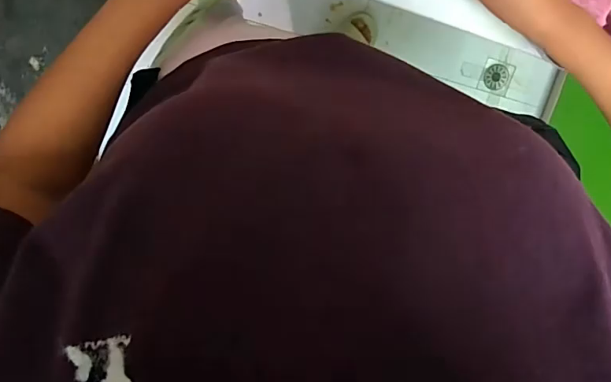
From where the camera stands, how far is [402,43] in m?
1.190

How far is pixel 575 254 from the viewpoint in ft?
0.572

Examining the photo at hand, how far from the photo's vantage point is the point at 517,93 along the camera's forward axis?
50.27 inches

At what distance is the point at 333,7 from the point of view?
117.1cm
